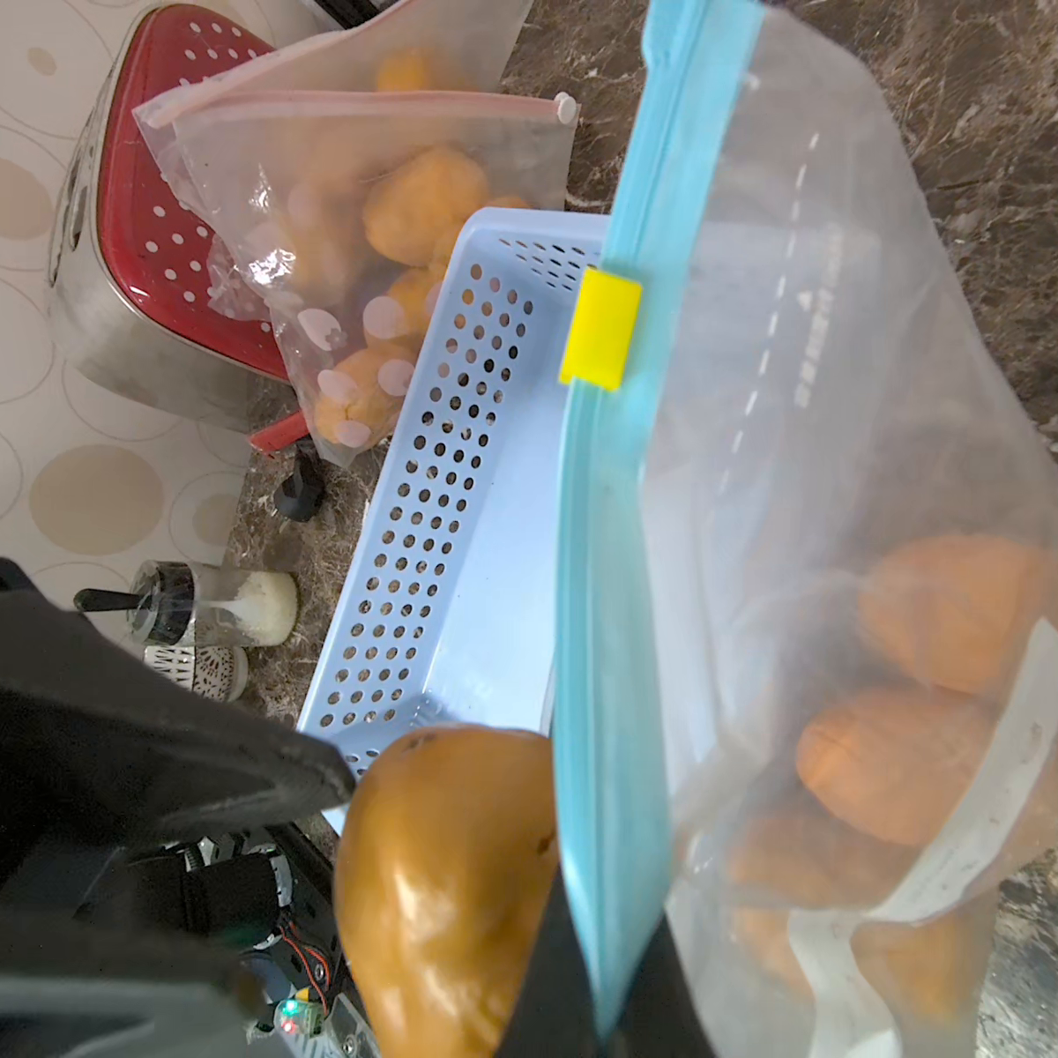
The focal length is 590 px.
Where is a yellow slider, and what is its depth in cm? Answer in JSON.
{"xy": [601, 327], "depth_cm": 8.5}
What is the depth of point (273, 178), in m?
0.304
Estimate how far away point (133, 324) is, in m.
0.392
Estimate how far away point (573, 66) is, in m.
0.438
